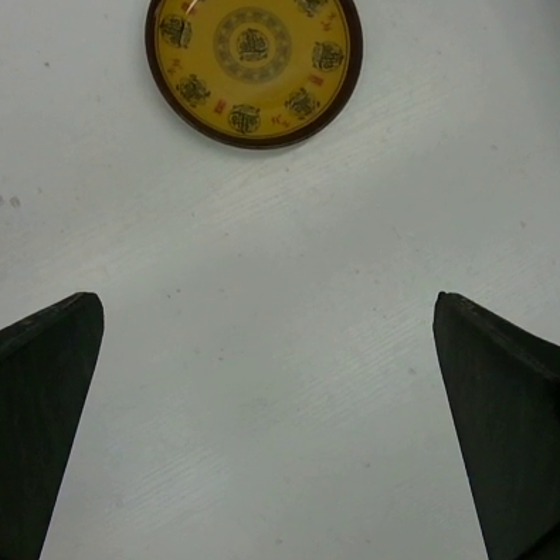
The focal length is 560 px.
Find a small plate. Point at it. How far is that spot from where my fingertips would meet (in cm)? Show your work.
Where the fingertips would meet: pixel (265, 303), depth ≈ 14.9 cm
Small plate: pixel (253, 30), depth ≈ 39.3 cm
Forward = object depth − fingertip depth = 39.3 − 14.9 = 24.4 cm
Right of the fingertips ≈ -1.9 cm
Down from the fingertips ≈ -16.7 cm
Distance = √(forward² + right² + down²) = √(24.4² + (-1.9)² + (-16.7)²) = 29.6 cm
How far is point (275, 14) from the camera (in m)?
0.395
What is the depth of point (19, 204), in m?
0.381
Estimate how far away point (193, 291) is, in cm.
39.8
